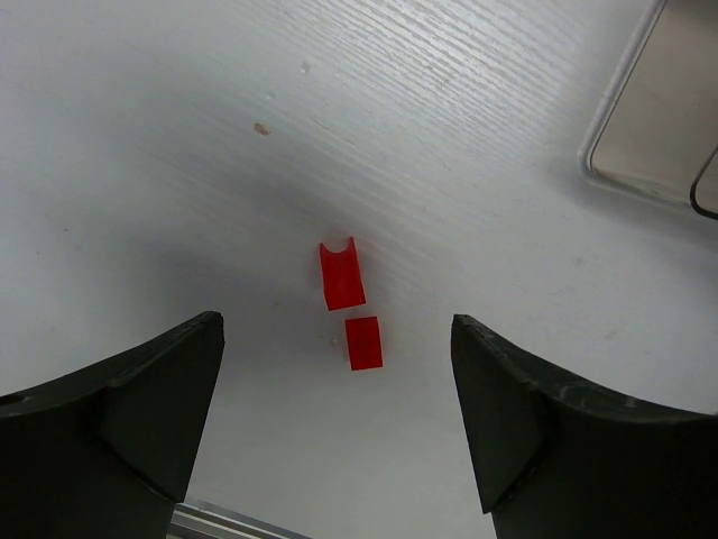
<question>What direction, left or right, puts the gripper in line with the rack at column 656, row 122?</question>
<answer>Looks like right.</answer>
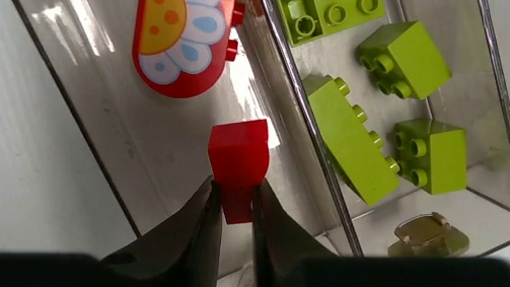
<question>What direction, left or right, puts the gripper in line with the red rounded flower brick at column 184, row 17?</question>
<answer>Looks like left.</answer>
